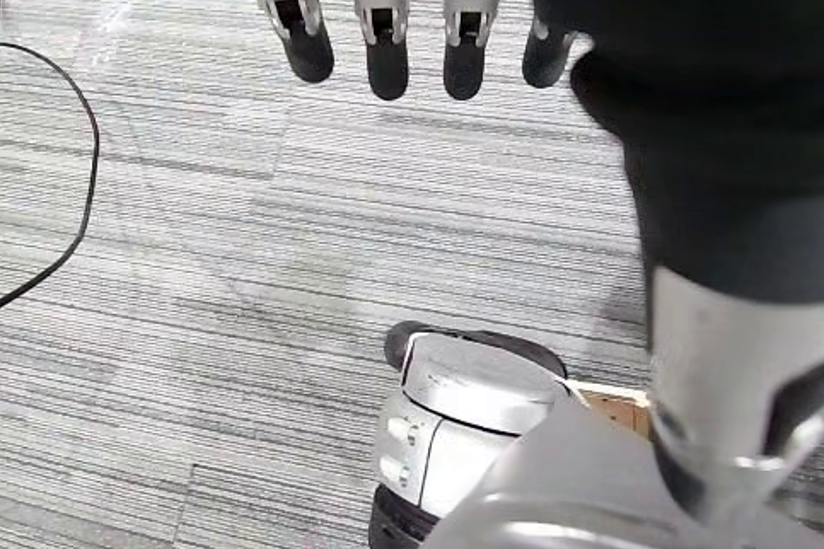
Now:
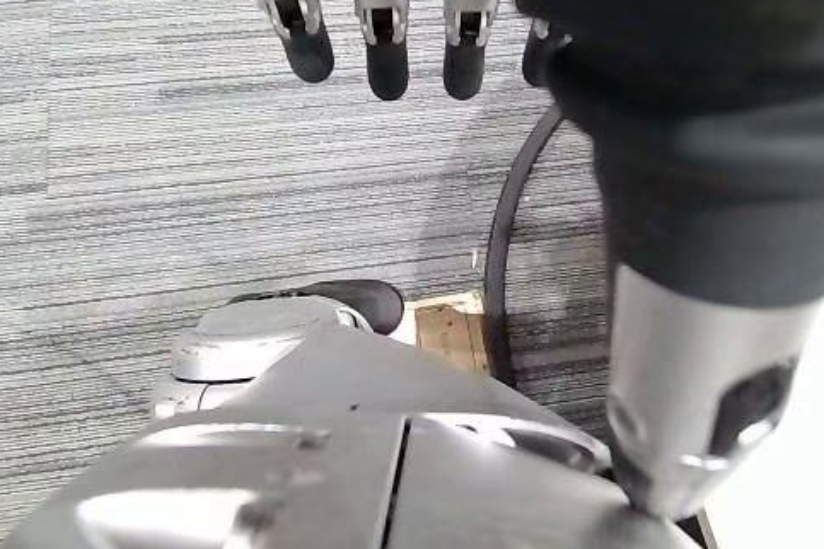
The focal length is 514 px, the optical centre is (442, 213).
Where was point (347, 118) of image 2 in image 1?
[547, 173]
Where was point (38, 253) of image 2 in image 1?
[252, 233]
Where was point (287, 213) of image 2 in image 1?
[467, 253]
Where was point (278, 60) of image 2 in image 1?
[494, 105]
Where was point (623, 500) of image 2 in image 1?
on the gripper
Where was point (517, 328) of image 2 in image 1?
hidden
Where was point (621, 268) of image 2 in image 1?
on the gripper
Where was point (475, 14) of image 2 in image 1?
on the gripper
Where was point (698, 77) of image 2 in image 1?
on the gripper
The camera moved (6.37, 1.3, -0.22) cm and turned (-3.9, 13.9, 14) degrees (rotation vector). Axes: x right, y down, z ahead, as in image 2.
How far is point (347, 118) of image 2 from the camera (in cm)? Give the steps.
In image 1: (547, 173)
Lens distortion: small
With the camera's turn undone = (547, 173) rotated by (3.9, -13.9, -14) degrees = (405, 130)
Disparity in x = 405 − 347 = 58 px
Pixels from centre = 405 − 442 = -37 px
Depth = (focal length × move right − pixels from centre × move ahead) ÷ disparity = (514 × 6.37 − (-37) × (-0.22)) ÷ 58 = (3274.18 − 8.14) ÷ 58 = 3266.04 ÷ 58 = 56.3 cm
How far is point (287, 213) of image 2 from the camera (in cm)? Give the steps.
In image 1: (467, 253)
Lens distortion: small
With the camera's turn undone = (467, 253) rotated by (3.9, -13.9, -14) degrees = (347, 227)
Disparity in x = 347 − 287 = 60 px
Pixels from centre = 347 − 442 = -95 px
Depth = (focal length × move right − pixels from centre × move ahead) ÷ disparity = (514 × 6.37 − (-95) × (-0.22)) ÷ 60 = (3274.18 − 20.9) ÷ 60 = 3253.28 ÷ 60 = 54.2 cm
